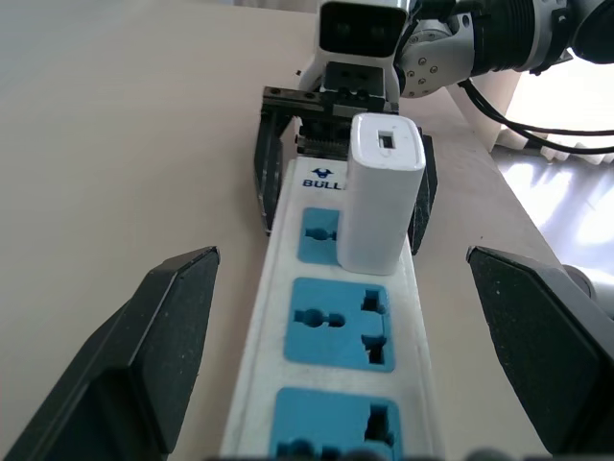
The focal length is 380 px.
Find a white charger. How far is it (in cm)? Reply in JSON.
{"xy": [382, 196], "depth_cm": 12.5}
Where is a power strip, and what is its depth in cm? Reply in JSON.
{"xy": [331, 318], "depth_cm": 12.9}
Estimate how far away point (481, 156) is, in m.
0.30
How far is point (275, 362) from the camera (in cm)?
11.3
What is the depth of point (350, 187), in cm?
12.9
